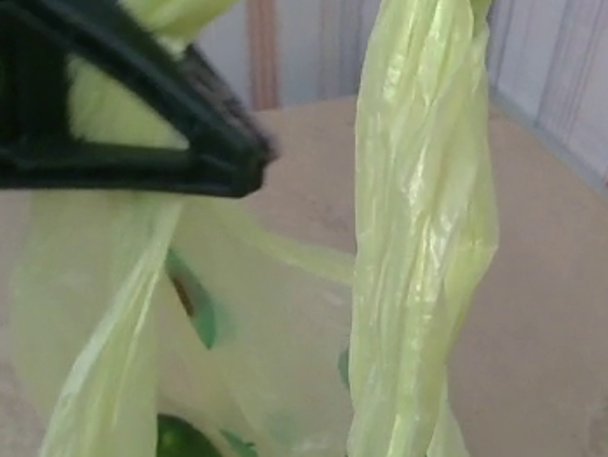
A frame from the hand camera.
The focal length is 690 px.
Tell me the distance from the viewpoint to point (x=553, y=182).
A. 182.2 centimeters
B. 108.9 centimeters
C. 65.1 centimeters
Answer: C
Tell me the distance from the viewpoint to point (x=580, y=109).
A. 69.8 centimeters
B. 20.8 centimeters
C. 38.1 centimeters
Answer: A
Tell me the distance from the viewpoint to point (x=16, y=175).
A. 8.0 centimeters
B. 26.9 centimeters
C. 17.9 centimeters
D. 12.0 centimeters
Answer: C
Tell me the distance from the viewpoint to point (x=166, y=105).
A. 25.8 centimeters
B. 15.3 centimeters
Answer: B
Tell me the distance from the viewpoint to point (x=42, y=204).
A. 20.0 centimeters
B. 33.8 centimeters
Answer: A
